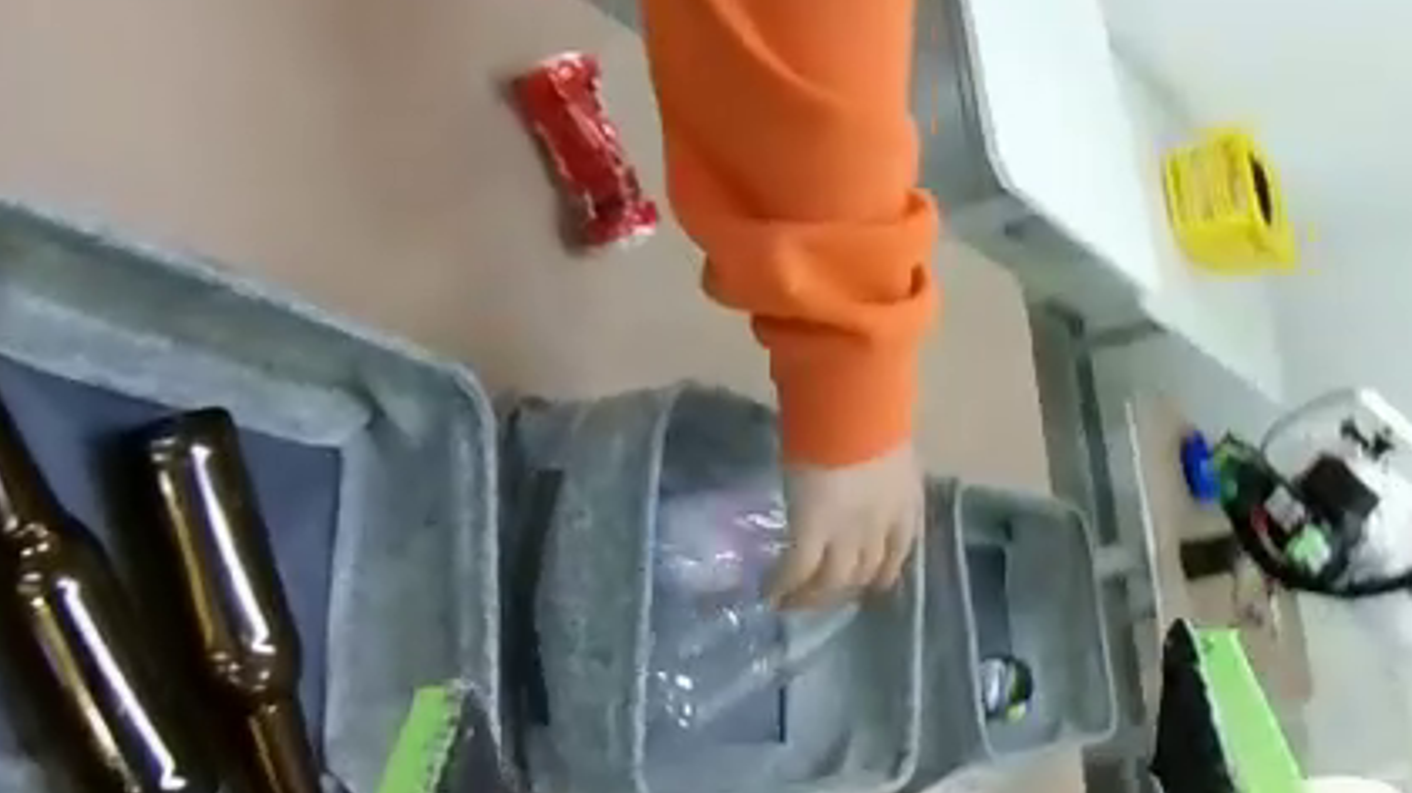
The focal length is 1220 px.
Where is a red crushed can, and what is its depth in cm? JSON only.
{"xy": [586, 149], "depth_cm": 72.6}
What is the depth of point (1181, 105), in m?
2.696
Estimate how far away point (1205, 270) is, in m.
2.419
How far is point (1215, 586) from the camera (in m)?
2.315
